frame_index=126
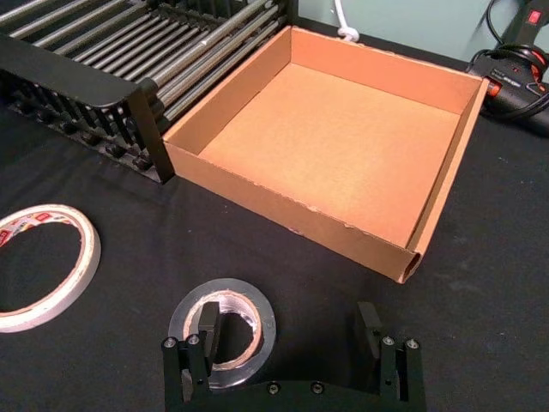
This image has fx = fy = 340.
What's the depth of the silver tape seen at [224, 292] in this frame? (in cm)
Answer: 20.8 cm
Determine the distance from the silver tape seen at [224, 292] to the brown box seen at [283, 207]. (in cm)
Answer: 6.9 cm
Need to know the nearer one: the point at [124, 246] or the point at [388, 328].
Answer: The point at [388, 328]
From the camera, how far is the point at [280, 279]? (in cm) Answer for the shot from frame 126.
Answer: 22.7 cm
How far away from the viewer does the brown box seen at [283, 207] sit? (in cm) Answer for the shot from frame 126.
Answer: 23.4 cm
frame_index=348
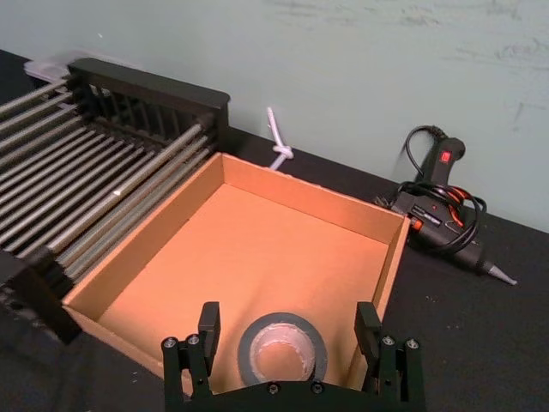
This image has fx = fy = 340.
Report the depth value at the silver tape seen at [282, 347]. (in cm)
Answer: 25.5 cm
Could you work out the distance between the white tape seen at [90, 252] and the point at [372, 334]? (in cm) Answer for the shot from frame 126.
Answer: 18.9 cm
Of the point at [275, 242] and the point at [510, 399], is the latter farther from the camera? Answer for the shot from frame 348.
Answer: Nope
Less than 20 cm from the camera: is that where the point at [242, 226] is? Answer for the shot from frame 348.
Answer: Nope
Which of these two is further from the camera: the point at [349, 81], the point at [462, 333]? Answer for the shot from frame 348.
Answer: The point at [349, 81]
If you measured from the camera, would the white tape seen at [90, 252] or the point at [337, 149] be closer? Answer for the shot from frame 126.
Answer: The white tape seen at [90, 252]
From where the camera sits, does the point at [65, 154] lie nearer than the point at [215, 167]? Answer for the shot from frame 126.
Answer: Nope
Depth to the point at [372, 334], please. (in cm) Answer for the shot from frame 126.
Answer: 16.0 cm
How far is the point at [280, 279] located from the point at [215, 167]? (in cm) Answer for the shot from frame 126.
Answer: 9.3 cm
